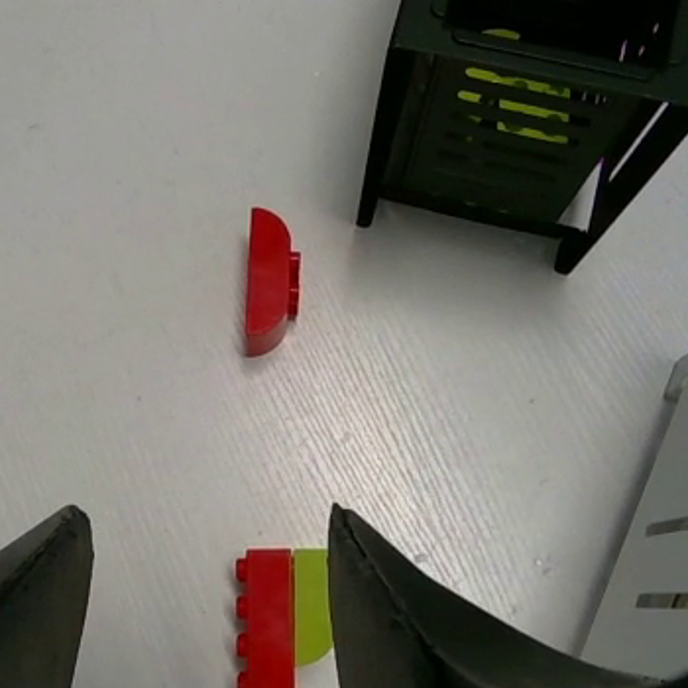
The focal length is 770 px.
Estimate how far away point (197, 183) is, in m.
0.398
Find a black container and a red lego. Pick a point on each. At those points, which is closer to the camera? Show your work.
Black container: at (543, 73), depth: about 25.6 cm
Red lego: at (264, 610), depth: about 31.8 cm
Compare the depths: 25.6 < 31.8
Answer: black container
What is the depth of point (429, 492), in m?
0.357
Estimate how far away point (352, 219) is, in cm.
38.9
